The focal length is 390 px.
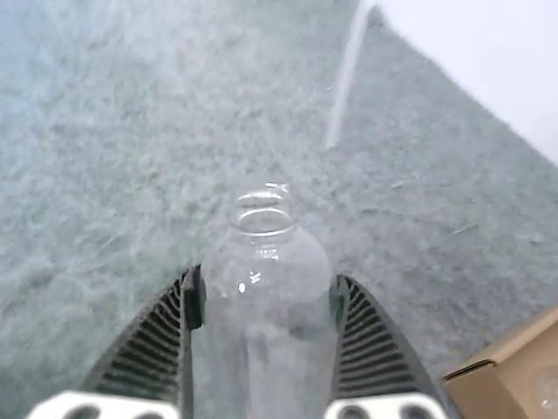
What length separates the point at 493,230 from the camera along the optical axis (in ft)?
1.026

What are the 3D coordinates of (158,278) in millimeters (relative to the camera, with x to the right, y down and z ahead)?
(-79, 42, 242)

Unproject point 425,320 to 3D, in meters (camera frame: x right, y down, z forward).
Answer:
(0.092, 0.073, 0.261)

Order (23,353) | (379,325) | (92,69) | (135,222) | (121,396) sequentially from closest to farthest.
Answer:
(121,396) < (379,325) < (23,353) < (135,222) < (92,69)

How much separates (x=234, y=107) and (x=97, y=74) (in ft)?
0.374

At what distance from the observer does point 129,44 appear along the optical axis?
1.135 feet

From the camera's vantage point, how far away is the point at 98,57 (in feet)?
1.090

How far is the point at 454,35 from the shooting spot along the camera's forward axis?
15.52 inches

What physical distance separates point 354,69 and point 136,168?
0.231 metres

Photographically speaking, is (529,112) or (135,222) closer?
(135,222)

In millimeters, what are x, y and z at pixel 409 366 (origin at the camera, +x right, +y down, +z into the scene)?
(28, 35, 89)

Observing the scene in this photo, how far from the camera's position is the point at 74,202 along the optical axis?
10.21 inches

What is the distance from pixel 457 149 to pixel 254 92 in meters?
0.188

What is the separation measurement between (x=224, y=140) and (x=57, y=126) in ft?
0.394

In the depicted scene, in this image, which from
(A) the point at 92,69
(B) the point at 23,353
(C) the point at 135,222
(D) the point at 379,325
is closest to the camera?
(D) the point at 379,325

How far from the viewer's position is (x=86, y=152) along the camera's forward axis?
0.922 feet

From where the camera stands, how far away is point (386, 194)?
12.23 inches

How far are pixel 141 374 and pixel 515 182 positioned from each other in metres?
0.355

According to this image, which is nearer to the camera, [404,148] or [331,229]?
[331,229]

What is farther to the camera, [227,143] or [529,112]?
[529,112]

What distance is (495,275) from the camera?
29.1 cm

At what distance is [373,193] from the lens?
30.9 cm

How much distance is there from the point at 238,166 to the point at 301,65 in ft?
0.457
